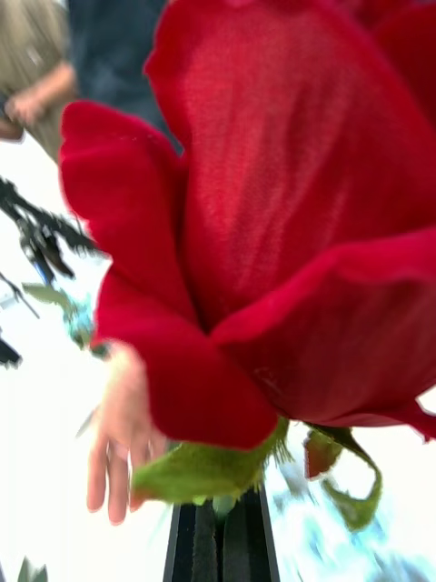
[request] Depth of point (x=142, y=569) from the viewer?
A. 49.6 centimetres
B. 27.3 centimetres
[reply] A
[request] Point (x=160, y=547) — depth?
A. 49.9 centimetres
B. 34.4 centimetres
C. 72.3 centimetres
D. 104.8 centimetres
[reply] A
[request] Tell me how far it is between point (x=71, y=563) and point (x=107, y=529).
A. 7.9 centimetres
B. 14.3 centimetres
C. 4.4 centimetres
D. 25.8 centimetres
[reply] A
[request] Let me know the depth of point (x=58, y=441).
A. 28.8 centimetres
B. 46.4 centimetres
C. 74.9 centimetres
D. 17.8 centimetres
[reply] C
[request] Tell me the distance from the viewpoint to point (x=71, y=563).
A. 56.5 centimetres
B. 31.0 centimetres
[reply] A
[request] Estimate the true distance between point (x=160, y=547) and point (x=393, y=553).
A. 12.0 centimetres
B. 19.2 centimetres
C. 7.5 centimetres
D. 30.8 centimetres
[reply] D
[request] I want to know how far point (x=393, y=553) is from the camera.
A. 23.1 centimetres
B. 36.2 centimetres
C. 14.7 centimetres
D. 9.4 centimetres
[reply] B
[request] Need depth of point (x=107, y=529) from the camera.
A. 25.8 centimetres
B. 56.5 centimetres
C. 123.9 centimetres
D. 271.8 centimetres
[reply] B
